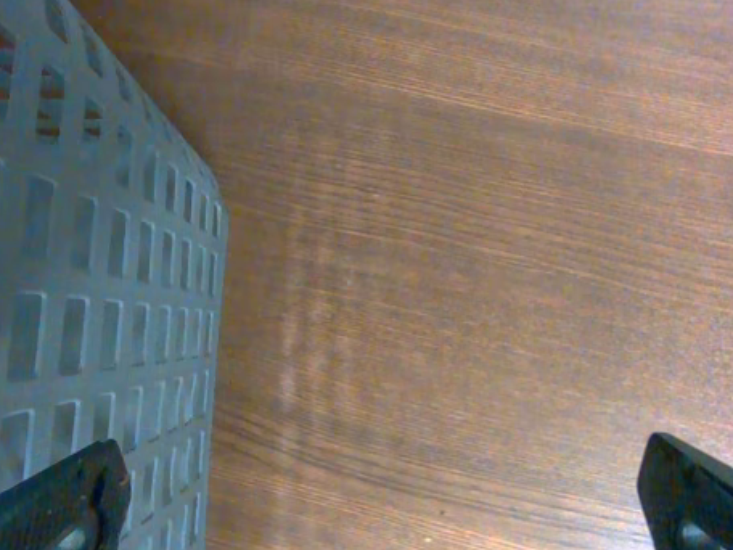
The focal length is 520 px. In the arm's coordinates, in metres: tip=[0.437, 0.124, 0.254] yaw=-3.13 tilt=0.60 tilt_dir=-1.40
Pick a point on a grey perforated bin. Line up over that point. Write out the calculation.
Grey perforated bin: at (49, 312)
Going straight down, the gripper lands at: (428, 382)
Gap right in the picture ≈ -0.115 m
Gap up in the picture ≈ 0.031 m
Picture right, in the arm's axes = (cos(yaw), sin(yaw)) = (cos(-3.13), sin(-3.13)) = (-1.000, -0.012)
Picture up, in the arm's axes = (-sin(yaw), cos(yaw)) = (0.012, -1.000)
Move = gap right × picture right + gap up × picture up = -0.115 × (-1.000, -0.012) + 0.031 × (0.012, -1.000) = (0.115, -0.030) m
Target = tip + move = (0.437, 0.124) + (0.115, -0.030) = (0.552, 0.094) m
Distance to move = √(0.115² + (-0.030)²) = 0.119 m
Already lined up (within 0.02 m)? 0.119 ≥ 0.02, so no
